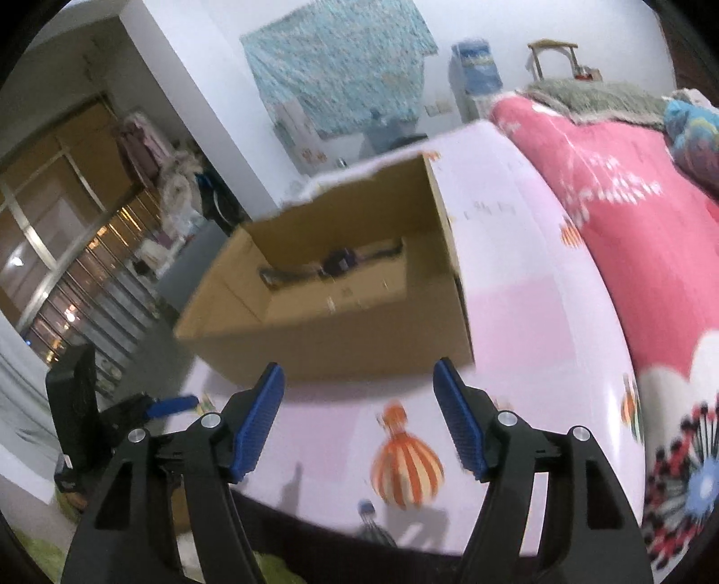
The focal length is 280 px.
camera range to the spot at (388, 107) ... 1626 millimeters
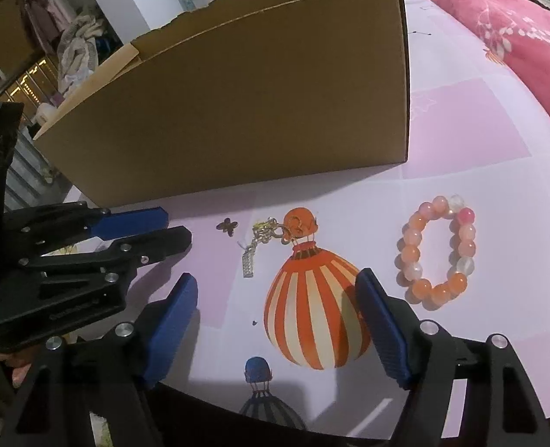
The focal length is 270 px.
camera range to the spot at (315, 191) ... 169 millimeters
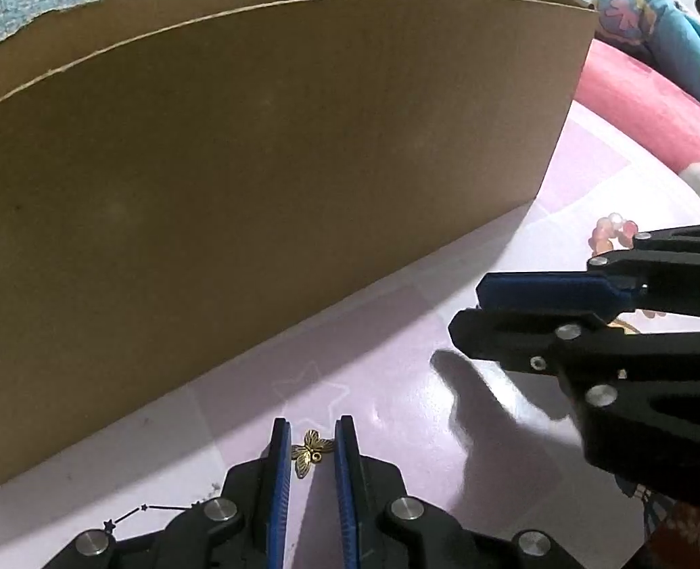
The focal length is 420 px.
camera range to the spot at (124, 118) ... 64 millimeters
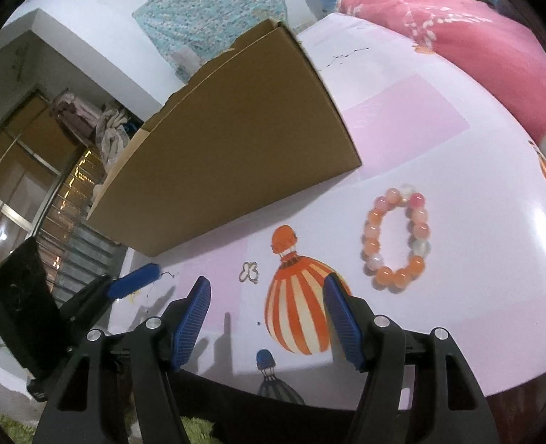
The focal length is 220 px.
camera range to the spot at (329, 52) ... 288 millimeters
